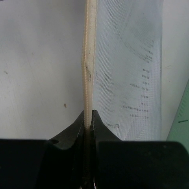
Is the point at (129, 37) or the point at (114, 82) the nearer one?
point at (114, 82)
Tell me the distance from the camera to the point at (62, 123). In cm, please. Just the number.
24.5
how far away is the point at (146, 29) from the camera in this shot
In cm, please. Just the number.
29.0
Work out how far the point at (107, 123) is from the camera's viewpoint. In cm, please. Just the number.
18.8
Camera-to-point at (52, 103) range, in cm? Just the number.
25.3
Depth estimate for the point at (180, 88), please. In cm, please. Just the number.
28.0
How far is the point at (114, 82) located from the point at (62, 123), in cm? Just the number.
10.7
